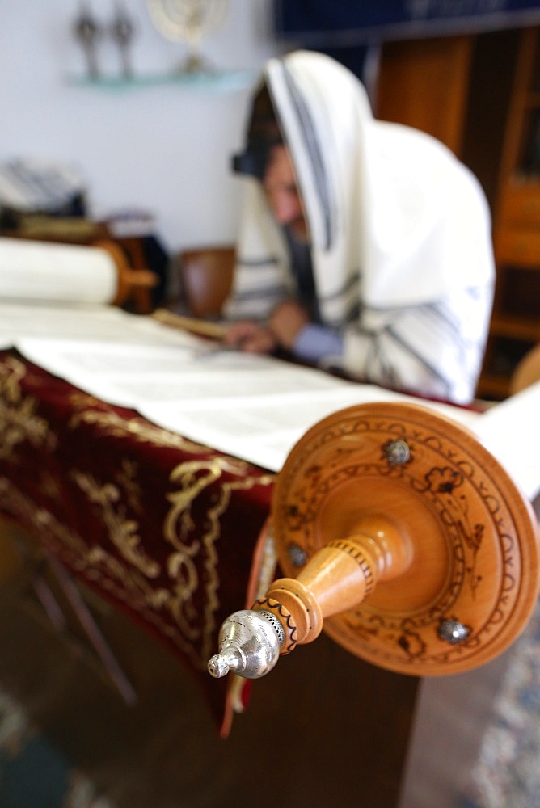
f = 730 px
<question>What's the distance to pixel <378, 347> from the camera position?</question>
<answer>Maybe 4.7 feet.</answer>
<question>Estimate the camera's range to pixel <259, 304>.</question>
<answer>The camera is 5.7 feet from pixel <259, 304>.</answer>
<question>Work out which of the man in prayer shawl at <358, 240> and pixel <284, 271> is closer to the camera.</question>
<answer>It's the man in prayer shawl at <358, 240>.</answer>
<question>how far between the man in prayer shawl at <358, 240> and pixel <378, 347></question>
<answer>Looks like 0.7 feet.</answer>
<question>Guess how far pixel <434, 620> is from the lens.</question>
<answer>2.6 feet, roughly.</answer>
